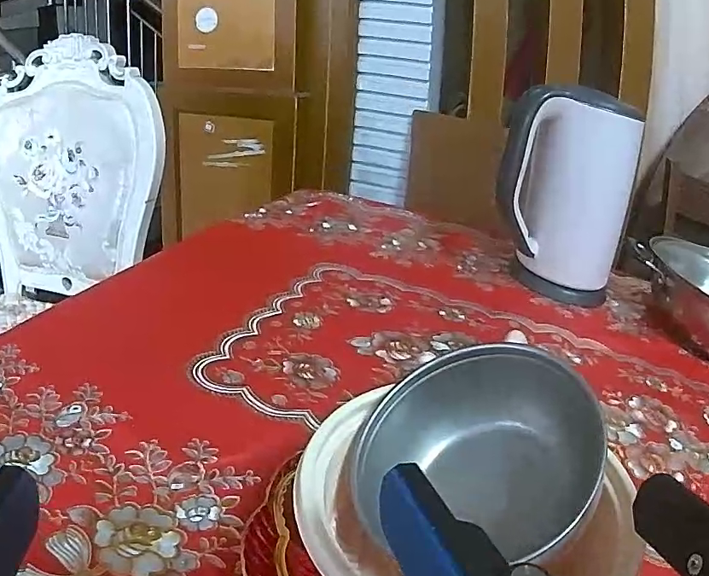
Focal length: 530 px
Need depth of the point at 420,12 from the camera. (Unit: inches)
43
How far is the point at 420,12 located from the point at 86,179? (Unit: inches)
33
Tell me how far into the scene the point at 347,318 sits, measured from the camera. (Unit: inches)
20
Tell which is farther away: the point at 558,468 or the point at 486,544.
point at 558,468
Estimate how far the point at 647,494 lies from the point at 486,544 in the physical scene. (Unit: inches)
3
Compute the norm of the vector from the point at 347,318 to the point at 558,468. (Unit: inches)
13
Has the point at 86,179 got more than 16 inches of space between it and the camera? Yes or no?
yes
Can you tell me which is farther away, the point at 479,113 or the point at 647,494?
point at 479,113
